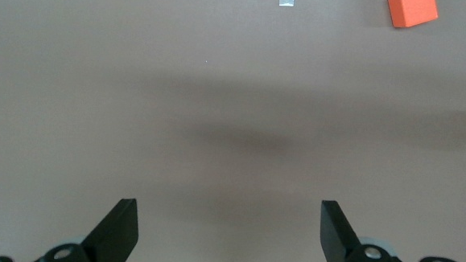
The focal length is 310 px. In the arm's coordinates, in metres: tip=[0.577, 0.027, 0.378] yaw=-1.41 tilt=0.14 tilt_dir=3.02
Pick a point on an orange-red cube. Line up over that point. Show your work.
Orange-red cube: at (412, 9)
Spot straight below the gripper: (252, 76)
Offset right in the picture ≈ 0.247 m
Offset up in the picture ≈ 0.108 m
Picture right, in the arm's axes = (cos(yaw), sin(yaw)) = (cos(-1.41), sin(-1.41)) = (0.160, -0.987)
Picture up, in the arm's axes = (-sin(yaw), cos(yaw)) = (0.987, 0.160)
Move = offset right * picture right + offset up * picture up = 0.247 * (0.160, -0.987) + 0.108 * (0.987, 0.160) = (0.146, -0.227) m
Goal = tip + move = (0.577, 0.027) + (0.146, -0.227) = (0.723, -0.200) m
Length of the move = sqrt(0.146^2 + (-0.227)^2) = 0.270 m
Lined up before the move (within 0.02 m)? 0.270 >= 0.02, so no
